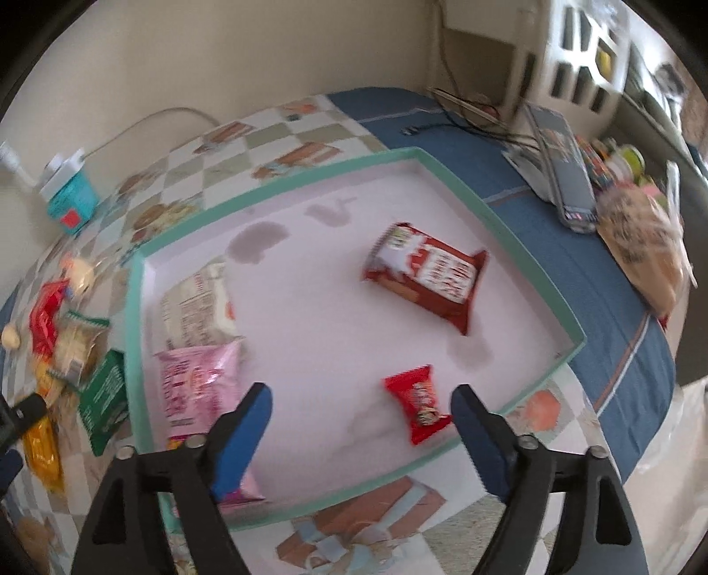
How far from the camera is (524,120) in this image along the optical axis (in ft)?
0.849

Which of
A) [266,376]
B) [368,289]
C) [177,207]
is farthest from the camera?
[177,207]

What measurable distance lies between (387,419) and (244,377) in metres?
0.094

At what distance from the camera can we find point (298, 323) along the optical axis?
178 millimetres

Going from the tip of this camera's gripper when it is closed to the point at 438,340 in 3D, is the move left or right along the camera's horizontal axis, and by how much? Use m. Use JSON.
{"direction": "right", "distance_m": 0.050}

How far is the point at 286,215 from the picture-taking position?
0.227m

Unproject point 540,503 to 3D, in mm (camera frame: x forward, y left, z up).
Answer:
(41, -43, -46)

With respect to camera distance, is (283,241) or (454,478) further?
(283,241)

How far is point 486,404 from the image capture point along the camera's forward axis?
0.150 meters

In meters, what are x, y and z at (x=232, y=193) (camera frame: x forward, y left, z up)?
(0.251, 0.136, 0.128)

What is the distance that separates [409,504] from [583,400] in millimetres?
148

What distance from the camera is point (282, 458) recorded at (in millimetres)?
139

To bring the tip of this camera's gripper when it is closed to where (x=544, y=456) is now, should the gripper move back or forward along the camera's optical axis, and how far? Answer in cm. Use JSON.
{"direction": "back", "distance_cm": 7.2}

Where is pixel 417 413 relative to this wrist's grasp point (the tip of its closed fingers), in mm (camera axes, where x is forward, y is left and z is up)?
(7, -30, -18)

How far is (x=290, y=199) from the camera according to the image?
227 mm

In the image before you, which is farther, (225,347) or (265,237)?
(265,237)

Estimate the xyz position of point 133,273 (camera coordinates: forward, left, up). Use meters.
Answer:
(0.172, 0.193, 0.033)

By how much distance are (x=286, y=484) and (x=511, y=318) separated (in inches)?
7.33

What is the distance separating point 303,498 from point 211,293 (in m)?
0.145

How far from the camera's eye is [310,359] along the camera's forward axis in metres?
0.167

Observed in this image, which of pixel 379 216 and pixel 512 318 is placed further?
pixel 379 216

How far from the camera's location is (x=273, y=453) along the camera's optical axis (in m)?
0.140

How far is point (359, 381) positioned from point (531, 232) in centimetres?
21.7

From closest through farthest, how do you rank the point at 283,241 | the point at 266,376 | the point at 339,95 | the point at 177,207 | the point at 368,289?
the point at 266,376, the point at 368,289, the point at 283,241, the point at 177,207, the point at 339,95

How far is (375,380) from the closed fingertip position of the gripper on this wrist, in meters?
0.033

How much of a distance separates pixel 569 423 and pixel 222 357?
23.3 centimetres

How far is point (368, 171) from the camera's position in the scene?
23.6 centimetres
